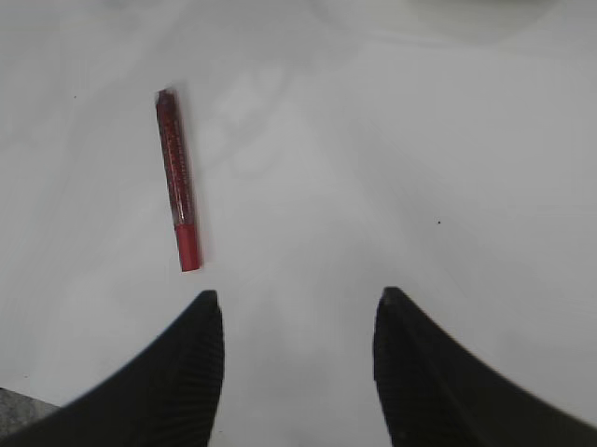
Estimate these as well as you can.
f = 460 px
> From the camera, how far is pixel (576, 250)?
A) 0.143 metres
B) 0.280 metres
B)
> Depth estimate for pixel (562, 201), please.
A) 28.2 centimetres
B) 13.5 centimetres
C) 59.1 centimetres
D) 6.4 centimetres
A)
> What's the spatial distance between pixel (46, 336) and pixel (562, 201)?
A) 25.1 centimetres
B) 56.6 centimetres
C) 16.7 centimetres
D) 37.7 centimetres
D)
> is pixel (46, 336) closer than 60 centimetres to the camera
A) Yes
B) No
A)
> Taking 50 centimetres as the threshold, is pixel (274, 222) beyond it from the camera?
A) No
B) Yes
A)
